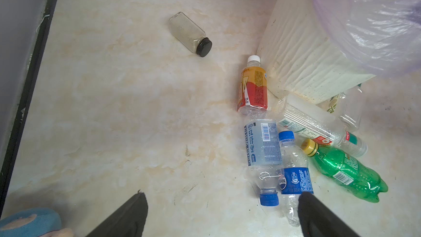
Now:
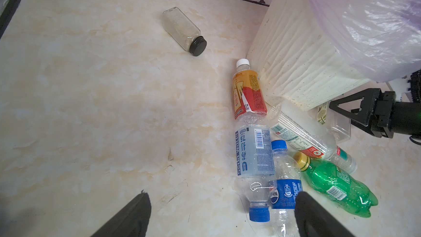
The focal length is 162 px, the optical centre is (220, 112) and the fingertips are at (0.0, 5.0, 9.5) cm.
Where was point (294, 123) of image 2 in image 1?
[302, 115]
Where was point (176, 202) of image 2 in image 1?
[195, 191]
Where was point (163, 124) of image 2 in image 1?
[179, 124]
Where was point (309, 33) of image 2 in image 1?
[316, 36]
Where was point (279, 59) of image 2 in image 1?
[288, 59]
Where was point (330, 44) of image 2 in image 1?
[335, 47]
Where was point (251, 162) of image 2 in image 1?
[258, 154]
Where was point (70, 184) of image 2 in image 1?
[110, 181]
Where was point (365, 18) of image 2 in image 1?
[369, 25]
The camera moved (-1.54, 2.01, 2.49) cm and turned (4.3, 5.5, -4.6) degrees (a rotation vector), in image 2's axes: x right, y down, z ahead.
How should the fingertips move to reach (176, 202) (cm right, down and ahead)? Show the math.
In image 1: (195, 191)
Lens distortion: small
With the camera's turn undone = (195, 191) rotated by (-4.3, -5.5, 4.6) degrees = (170, 206)
Shift in x = 170 - 176 = -6 px, too small to triangulate
Depth ≈ 25.7 cm
Right of the camera ≈ -7.0 cm
Down from the camera ≈ 13.5 cm
From the fingertips = (right, down, depth) - fingertips = (-7.0, 13.5, 25.7) - (0.0, 5.0, 9.5) = (-7.0, 8.5, 16.2) cm
Between the fingers? no
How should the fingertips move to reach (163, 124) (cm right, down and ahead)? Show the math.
In image 1: (179, 124)
Lens distortion: small
With the camera's turn undone = (179, 124) rotated by (-4.3, -5.5, 4.6) degrees = (160, 133)
Shift in y = 133 - 124 = 9 px, too small to triangulate
Depth ≈ 29.8 cm
Right of the camera ≈ -10.3 cm
Down from the camera ≈ 2.1 cm
From the fingertips = (right, down, depth) - fingertips = (-10.3, 2.1, 29.8) - (0.0, 5.0, 9.5) = (-10.3, -2.9, 20.3) cm
Between the fingers? no
